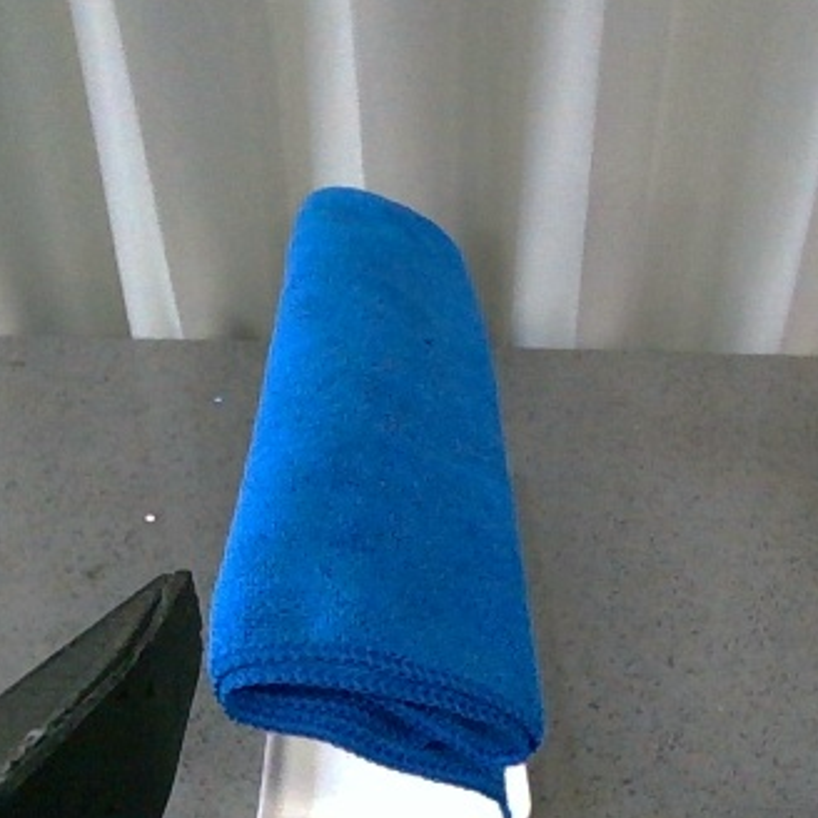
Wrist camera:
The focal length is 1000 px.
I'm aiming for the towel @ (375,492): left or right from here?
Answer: left
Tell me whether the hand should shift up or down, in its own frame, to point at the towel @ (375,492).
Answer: down
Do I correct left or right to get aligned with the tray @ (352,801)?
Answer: left
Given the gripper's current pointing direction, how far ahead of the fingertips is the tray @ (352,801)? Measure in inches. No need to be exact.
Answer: 7 in
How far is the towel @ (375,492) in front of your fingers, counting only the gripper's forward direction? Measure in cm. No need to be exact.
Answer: 20 cm
